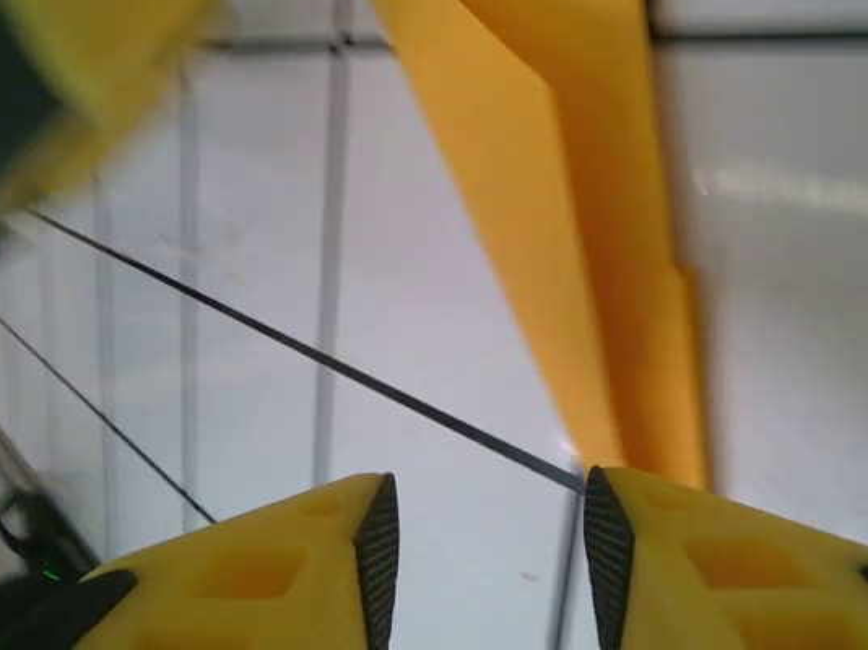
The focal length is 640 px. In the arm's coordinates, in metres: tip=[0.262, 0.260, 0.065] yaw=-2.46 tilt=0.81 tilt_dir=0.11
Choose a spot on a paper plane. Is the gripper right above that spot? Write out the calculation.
Paper plane: at (594, 163)
Where the gripper would land: (663, 417)
Error right in the picture ≈ -0.016 m
Error up in the picture ≈ 0.054 m
Picture right, in the arm's axes = (cos(yaw), sin(yaw)) = (cos(-2.46), sin(-2.46)) = (-0.777, -0.630)
Picture up, in the arm's axes = (-sin(yaw), cos(yaw)) = (0.630, -0.777)
Move = error right · picture right + error up · picture up = -0.016 · (-0.777, -0.630) + 0.054 · (0.630, -0.777) = (0.046, -0.032) m
Goal = tip + move = (0.262, 0.260) + (0.046, -0.032) = (0.308, 0.228) m
Distance to move = √(0.046² + (-0.032)²) = 0.056 m
Lined up (within 0.02 m)? 0.056 ≥ 0.02, so no
